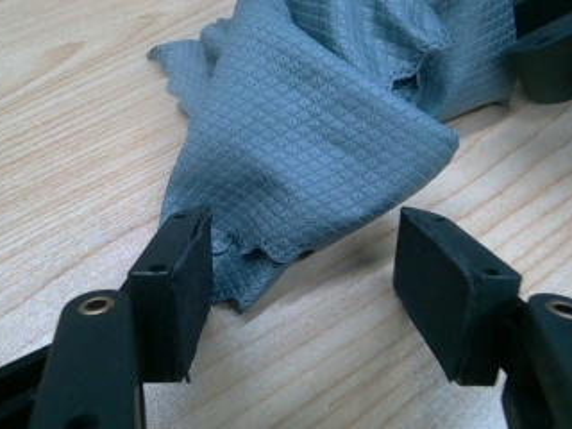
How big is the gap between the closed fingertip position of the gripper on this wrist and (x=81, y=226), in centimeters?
6.6

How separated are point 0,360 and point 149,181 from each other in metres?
0.063

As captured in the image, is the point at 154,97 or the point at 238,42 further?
the point at 154,97

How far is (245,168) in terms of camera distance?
0.089 m

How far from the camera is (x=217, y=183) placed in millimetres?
92

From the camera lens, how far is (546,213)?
4.89 inches

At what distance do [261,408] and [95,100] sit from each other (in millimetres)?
122

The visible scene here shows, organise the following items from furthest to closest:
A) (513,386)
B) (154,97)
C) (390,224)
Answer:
(154,97), (390,224), (513,386)

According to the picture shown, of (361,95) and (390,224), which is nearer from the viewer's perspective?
(361,95)

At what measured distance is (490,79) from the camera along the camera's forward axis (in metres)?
0.134

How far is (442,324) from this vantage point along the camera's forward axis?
0.076m

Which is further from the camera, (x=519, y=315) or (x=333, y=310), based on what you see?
(x=333, y=310)

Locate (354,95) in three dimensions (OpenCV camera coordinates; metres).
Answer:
(0.015, -0.026, 0.087)

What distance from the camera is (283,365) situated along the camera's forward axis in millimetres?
97

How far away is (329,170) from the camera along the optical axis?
0.288 ft

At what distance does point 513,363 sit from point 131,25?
18.2 cm

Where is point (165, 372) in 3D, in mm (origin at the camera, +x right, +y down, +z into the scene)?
(-22, 29, 70)

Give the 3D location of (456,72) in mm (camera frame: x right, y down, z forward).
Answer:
(54, -46, 127)

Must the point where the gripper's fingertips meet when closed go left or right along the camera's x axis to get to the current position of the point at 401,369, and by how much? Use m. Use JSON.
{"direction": "right", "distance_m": 0.025}

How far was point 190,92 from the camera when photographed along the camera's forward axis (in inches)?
5.73

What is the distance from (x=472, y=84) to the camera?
0.433 ft

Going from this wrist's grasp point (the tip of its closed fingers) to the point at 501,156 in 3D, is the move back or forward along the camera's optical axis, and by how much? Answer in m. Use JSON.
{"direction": "forward", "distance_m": 0.022}

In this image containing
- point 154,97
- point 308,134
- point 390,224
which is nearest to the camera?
point 308,134

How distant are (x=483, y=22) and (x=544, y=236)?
0.228ft

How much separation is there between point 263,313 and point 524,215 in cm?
8.6

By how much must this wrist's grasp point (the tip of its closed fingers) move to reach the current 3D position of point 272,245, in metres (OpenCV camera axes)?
(-0.007, 0.001, -0.013)
